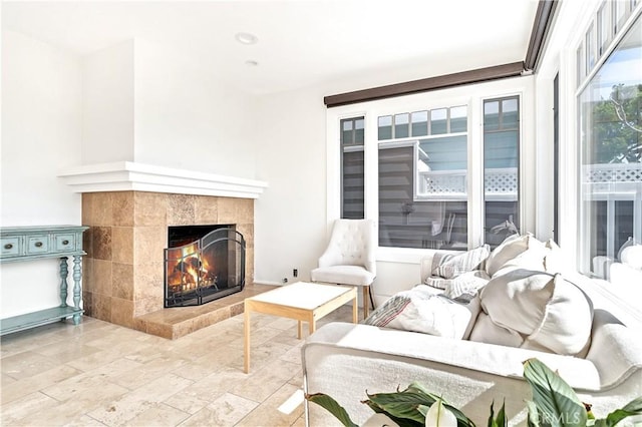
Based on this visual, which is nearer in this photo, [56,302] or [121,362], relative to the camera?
[121,362]

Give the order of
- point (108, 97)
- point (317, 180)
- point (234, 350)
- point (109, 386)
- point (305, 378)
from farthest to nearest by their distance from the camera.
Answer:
point (317, 180), point (108, 97), point (234, 350), point (109, 386), point (305, 378)

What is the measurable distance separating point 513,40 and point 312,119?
2.23 m

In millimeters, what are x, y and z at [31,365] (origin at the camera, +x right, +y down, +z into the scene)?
(-1993, 1047, 2328)

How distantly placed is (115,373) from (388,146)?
3.27 meters

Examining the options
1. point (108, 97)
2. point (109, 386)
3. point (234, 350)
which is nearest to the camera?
point (109, 386)

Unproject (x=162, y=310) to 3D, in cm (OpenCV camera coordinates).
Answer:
(-152, 92, 323)

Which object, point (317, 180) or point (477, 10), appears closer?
point (477, 10)

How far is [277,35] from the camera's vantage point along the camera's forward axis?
304 centimetres

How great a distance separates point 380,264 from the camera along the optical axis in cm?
386

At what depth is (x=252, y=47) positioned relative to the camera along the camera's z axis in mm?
3283

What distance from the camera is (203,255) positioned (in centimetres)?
389

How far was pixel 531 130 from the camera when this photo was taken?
127 inches

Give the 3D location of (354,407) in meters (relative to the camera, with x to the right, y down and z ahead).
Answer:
(0.11, 0.63, 1.09)

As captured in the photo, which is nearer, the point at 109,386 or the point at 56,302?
the point at 109,386

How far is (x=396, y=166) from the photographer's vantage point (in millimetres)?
3861

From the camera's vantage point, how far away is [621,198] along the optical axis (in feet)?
5.28

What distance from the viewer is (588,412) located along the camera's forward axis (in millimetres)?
666

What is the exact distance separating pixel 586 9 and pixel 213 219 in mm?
3652

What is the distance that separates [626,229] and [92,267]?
410cm

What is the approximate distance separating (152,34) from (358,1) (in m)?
1.87

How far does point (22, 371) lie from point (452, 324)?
274cm

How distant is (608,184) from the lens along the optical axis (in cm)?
178
